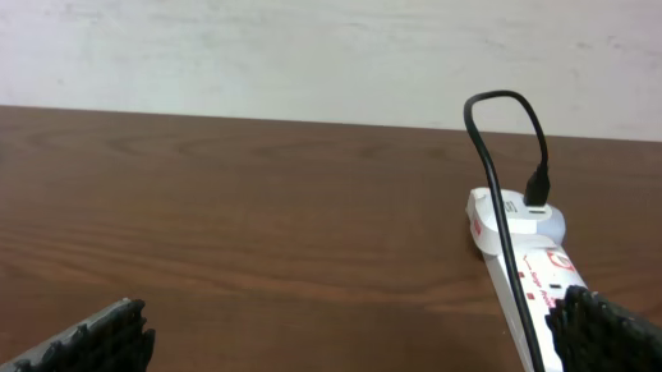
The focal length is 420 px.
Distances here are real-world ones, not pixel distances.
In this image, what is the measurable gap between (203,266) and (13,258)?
163mm

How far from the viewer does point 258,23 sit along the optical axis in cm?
55.5

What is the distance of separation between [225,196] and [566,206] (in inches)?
14.32

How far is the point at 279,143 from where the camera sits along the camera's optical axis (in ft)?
1.806

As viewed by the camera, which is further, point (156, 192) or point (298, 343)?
point (156, 192)

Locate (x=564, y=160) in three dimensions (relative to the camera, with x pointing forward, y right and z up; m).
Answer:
(0.527, 0.301, 0.033)

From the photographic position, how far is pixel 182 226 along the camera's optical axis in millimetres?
394

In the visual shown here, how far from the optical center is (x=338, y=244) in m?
0.374

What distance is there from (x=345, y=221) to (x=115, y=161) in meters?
0.297

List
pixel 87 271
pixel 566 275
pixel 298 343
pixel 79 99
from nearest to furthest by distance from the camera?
pixel 298 343, pixel 566 275, pixel 87 271, pixel 79 99

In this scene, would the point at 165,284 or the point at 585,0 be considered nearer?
the point at 165,284

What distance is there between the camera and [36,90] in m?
0.629

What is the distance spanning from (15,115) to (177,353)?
1.799 ft

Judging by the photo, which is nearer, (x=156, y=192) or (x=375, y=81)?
(x=156, y=192)

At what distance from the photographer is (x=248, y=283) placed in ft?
1.091

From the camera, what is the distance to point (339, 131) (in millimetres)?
590

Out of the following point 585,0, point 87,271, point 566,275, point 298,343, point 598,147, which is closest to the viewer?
point 298,343

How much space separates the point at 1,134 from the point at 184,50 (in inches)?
10.62

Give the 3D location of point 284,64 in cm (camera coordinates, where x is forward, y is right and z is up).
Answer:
(58.0, -6.5, 17.0)

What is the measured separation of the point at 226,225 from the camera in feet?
1.302

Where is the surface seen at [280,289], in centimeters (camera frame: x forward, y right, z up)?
(32.7, -3.9, -8.1)

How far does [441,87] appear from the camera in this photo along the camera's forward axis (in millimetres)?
578

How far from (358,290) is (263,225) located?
0.119 metres
